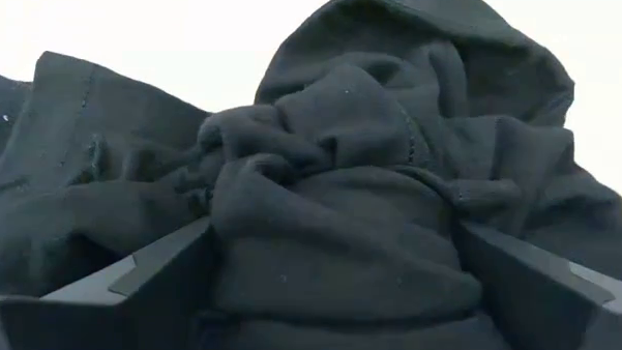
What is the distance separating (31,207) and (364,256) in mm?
95

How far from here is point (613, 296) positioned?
6.2cm

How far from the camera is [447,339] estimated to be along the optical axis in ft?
0.26

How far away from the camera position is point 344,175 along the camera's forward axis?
8.9 cm

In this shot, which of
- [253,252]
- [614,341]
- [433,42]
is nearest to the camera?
[614,341]

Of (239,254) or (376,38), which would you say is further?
(376,38)

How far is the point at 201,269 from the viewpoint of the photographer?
88mm

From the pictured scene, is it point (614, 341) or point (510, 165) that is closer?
point (614, 341)

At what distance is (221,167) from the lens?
0.10 metres

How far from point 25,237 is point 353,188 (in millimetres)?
93

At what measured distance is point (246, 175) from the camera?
83 millimetres

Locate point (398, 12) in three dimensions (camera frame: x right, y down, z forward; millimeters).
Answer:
(28, -51, 106)

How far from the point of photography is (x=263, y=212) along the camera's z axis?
8.1 centimetres

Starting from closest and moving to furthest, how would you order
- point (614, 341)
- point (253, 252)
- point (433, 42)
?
point (614, 341), point (253, 252), point (433, 42)

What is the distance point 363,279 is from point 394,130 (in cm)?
4.0

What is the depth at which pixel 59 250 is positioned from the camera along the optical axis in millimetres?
91

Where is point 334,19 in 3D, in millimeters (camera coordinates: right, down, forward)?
(8, -51, 110)

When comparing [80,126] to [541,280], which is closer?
[541,280]

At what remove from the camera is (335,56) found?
4.45 inches

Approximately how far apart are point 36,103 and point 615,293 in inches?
7.10

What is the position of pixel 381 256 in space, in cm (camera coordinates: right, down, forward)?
(1.7, 1.9, 7.9)

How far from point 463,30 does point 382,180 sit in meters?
0.06
